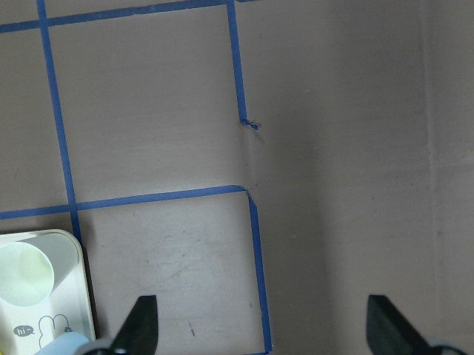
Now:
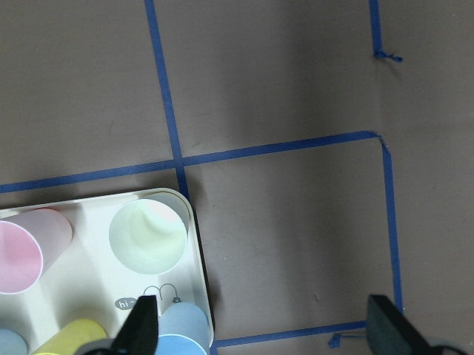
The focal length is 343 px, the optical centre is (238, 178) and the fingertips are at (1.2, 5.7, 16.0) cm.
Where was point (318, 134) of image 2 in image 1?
[194, 187]
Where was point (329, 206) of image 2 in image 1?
[204, 249]
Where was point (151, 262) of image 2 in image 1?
[31, 296]
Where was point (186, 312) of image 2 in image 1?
[69, 342]
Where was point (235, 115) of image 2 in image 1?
[122, 168]
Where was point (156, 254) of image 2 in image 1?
[39, 288]
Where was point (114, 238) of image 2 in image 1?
out of view
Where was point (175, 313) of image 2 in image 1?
[59, 342]
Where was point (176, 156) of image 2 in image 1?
[71, 202]
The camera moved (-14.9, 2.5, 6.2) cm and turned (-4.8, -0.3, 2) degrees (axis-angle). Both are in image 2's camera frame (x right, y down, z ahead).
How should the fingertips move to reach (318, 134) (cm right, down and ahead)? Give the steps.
In image 1: (194, 187)
Lens distortion: small
Without the rotation = (194, 187) rotated by (4.8, 0.3, -2) degrees = (196, 160)
Parallax in x = 196 - 318 = -122 px
Pixels from centre = 196 - 238 = -42 px
Depth = (focal length * move right - pixels from centre * move ahead) / parallax = (343 * (-14.9) - (-42) * 6.2) / (-122) = (-5110.7 - (-260.4)) / (-122) = -4850.3 / (-122) = 39.8 cm
Right of the camera = (x - centre x) * depth / focal length = (318 - 238) * 39.8 / 343 = 9.3 cm
Down from the camera = (y - centre y) * depth / focal length = (134 - 178) * 39.8 / 343 = -5.1 cm
From the fingertips = (right, down, depth) - fingertips = (9.3, -5.1, 39.8) - (1.2, 5.7, 16.0) = (8.1, -10.8, 23.8) cm
Between the fingers? no
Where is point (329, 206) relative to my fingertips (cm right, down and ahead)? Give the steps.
In image 1: (204, 249)
Lens distortion: small
Without the rotation = (204, 249) rotated by (4.8, 0.3, -2) degrees = (208, 221)
Parallax in x = 208 - 329 = -121 px
Pixels from centre = 208 - 238 = -30 px
Depth = (focal length * move right - pixels from centre * move ahead) / parallax = (343 * (-14.9) - (-30) * 6.2) / (-121) = (-5110.7 - (-186)) / (-121) = -4924.7 / (-121) = 40.7 cm
Right of the camera = (x - centre x) * depth / focal length = (329 - 238) * 40.7 / 343 = 10.8 cm
Down from the camera = (y - centre y) * depth / focal length = (206 - 178) * 40.7 / 343 = 3.3 cm
From the fingertips = (right, down, depth) - fingertips = (10.8, 3.3, 40.7) - (1.2, 5.7, 16.0) = (9.6, -2.4, 24.7) cm
Between the fingers? no
